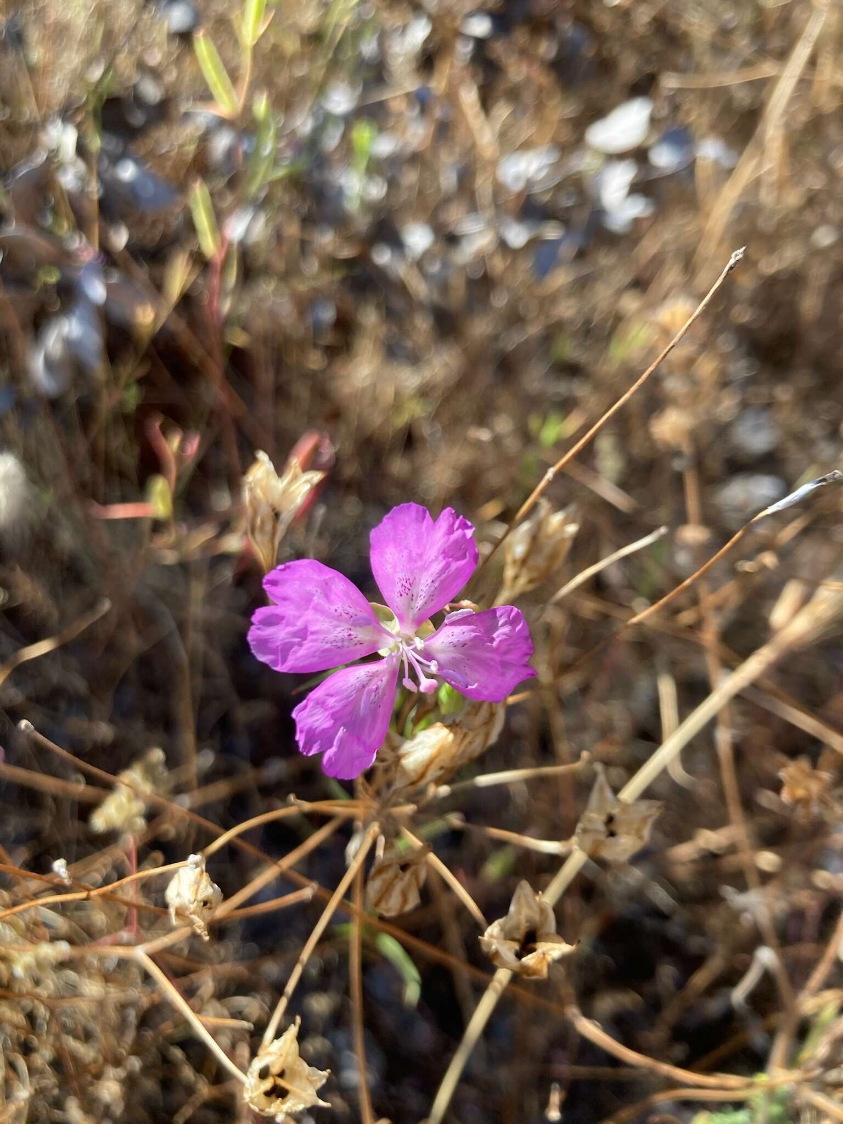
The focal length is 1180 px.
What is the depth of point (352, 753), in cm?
12.0
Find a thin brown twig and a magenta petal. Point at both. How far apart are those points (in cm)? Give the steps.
Thin brown twig: at (612, 410), depth: about 11.6 cm
Magenta petal: at (314, 619), depth: about 12.4 cm
Difference across the image: about 3.6 cm
Depth difference = 12.4 - 11.6 = 0.8 cm
Total distance = sqrt(difference across the image^2 + depth difference^2) = sqrt(3.6^2 + 0.8^2) = 3.7 cm
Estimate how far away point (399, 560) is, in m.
0.125
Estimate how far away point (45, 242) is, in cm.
17.1
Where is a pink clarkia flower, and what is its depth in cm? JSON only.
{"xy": [402, 643], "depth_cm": 12.7}
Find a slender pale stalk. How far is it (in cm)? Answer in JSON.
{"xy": [319, 932], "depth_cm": 12.8}
